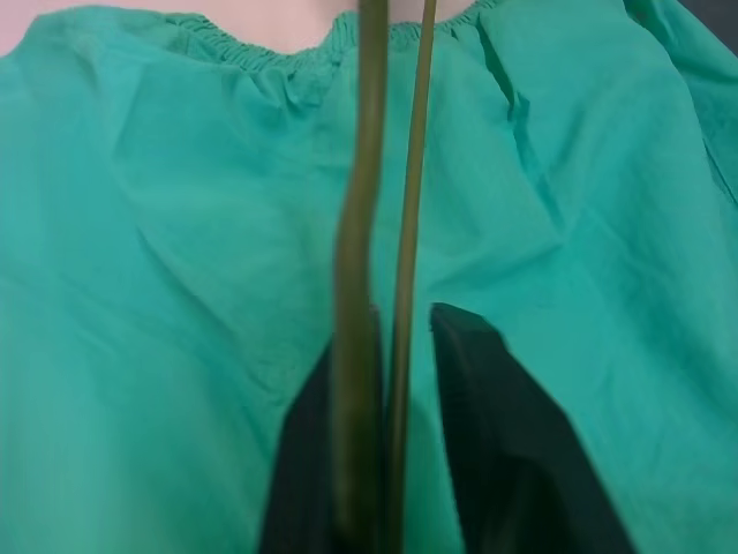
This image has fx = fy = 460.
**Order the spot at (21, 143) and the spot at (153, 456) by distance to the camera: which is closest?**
spot at (153, 456)

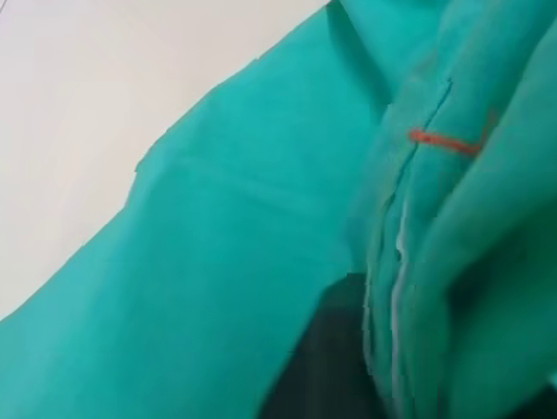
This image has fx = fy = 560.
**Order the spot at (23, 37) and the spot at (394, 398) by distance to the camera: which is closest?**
spot at (394, 398)

